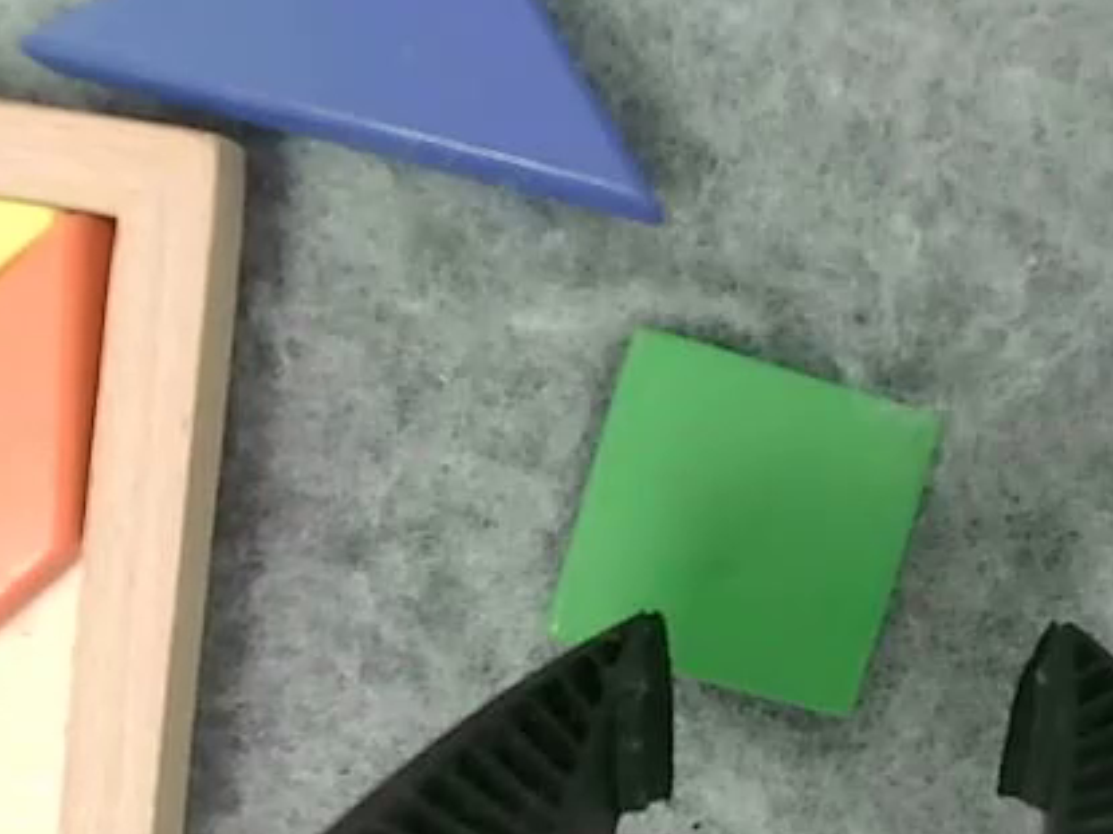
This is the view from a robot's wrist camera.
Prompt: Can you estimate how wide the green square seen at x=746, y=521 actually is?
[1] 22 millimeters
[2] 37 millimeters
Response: 2

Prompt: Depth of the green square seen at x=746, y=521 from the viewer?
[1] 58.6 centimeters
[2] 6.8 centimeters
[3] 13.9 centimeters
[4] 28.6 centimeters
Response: 3

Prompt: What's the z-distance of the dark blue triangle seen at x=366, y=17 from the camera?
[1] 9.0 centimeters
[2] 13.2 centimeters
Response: 2

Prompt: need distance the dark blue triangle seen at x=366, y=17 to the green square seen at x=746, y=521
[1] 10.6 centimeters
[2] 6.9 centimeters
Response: 2

